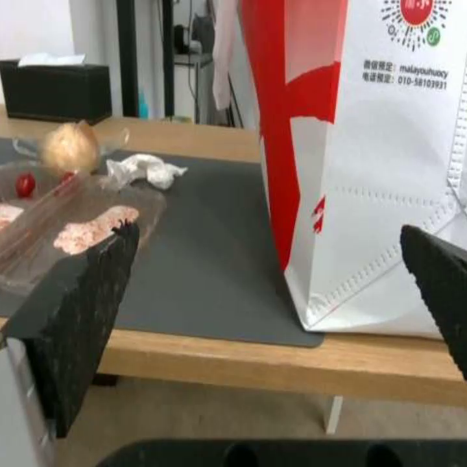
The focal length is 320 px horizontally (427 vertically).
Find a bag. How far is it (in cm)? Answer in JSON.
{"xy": [407, 111], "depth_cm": 21.9}
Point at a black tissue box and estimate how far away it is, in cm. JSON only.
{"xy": [72, 93], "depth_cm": 73.7}
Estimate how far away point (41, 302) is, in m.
0.08
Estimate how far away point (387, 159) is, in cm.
22.7
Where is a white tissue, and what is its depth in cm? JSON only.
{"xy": [139, 166], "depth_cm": 49.2}
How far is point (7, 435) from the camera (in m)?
0.06
